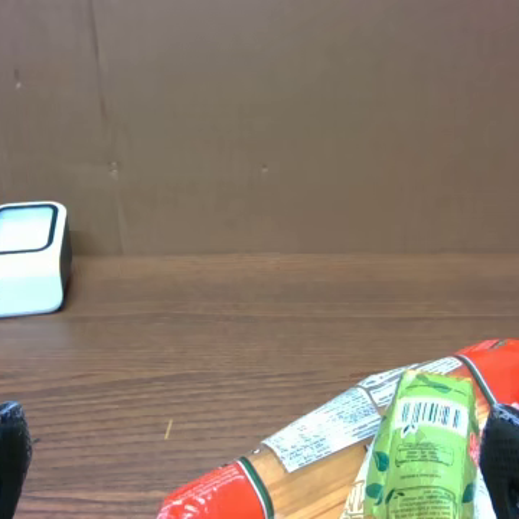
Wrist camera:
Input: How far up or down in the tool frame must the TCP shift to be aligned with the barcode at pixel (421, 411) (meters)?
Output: down: 0.100 m
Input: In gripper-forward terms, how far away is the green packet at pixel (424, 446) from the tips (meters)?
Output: 0.092 m
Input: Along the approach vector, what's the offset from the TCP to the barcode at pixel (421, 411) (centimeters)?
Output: 11.4 cm
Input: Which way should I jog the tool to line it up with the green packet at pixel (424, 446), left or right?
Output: right
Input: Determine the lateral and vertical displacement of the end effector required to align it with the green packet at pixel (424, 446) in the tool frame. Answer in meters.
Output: right: 0.081 m, down: 0.102 m
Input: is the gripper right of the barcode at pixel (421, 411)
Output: no
